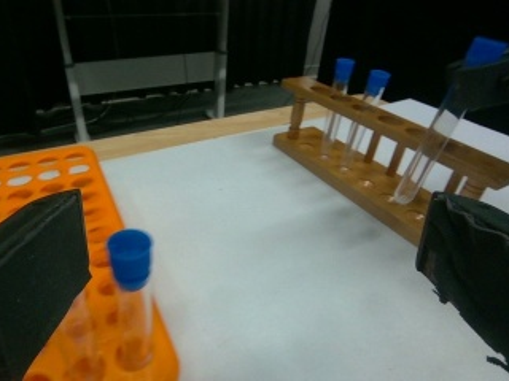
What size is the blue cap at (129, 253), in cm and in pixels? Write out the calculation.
Actual size ≈ 2.2 cm
Opposite edges: (129, 229), (129, 289)
Size in pixels = 289 - 229 = 60 px
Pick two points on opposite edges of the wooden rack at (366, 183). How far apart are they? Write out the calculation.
Actual size ≈ 8.9 cm
Opposite edges: (334, 186), (386, 112)
Size in pixels = √((386 - 334)² + (186 - 112)²) = 90 px
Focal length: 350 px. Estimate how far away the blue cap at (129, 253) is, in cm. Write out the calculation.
Depth = focal length · actual size / size in pixels = 350 · 2.2 / 60 = 12.8 cm
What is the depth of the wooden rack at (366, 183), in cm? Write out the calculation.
Depth = focal length · actual size / size in pixels = 350 · 8.9 / 90 = 34.6 cm
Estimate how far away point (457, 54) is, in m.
1.029
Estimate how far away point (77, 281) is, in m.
0.082
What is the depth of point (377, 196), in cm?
33.7
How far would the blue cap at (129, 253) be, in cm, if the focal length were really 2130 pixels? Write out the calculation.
Depth = focal length · actual size / size in pixels = 2130 · 2.2 / 60 = 78.1 cm
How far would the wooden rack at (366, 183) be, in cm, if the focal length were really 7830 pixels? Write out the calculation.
Depth = focal length · actual size / size in pixels = 7830 · 8.9 / 90 = 774.3 cm
